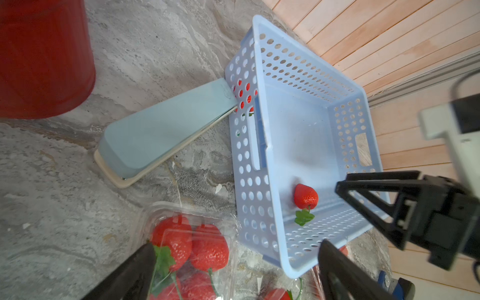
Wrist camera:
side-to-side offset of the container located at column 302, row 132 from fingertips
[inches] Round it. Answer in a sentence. Measured sideways from the fingers, the position of the container located at column 302, row 132 is 5 inches to the right.
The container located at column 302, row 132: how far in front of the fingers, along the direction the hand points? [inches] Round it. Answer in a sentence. In the gripper's forward direction, the gap from the tips to the container located at column 302, row 132 measures 10 inches.
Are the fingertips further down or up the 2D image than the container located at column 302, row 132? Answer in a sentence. The fingertips are further down in the 2D image.
